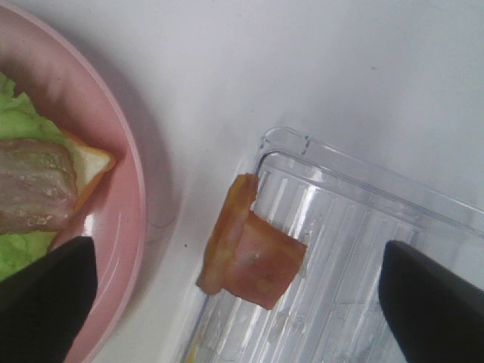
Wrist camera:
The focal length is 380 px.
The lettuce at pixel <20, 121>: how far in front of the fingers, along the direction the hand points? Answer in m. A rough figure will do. 0.07 meters
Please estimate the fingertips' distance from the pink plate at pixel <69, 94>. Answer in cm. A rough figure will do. 13 centimeters
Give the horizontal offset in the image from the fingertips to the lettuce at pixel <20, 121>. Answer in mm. left: 100 millimeters
